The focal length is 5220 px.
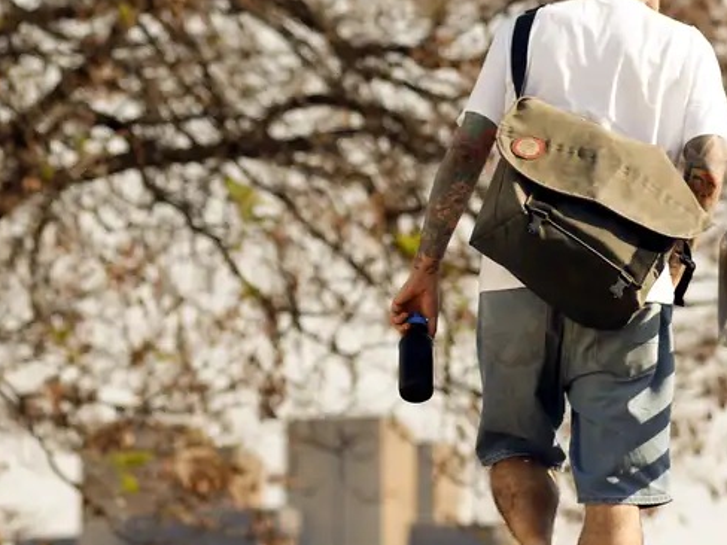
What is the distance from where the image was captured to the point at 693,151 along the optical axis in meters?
10.9

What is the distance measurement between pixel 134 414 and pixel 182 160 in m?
1.44

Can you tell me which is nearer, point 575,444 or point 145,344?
point 575,444

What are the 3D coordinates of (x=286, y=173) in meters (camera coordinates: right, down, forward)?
(-0.39, -0.50, 26.36)

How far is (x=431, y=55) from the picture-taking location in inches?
1026

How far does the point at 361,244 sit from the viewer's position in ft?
85.8

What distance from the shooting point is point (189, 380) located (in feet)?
83.1

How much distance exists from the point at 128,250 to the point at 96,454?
1081 mm

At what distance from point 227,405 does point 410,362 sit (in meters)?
14.5

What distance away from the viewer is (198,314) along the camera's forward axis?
84.3 ft

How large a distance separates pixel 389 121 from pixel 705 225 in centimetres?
1583

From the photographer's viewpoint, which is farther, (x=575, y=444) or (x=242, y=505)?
(x=242, y=505)

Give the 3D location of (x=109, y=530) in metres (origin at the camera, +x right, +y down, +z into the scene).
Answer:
(-1.28, 1.30, 26.23)

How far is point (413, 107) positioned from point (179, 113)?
4.10ft

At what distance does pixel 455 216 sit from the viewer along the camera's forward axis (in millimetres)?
11161

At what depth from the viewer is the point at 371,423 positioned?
87.6 feet

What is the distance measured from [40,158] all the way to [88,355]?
3.29ft

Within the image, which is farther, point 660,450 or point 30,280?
point 30,280

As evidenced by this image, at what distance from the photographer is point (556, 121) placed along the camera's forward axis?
35.1ft

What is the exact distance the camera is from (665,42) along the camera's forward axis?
10906 mm

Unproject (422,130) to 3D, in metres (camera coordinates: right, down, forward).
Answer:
(0.29, -0.71, 26.19)
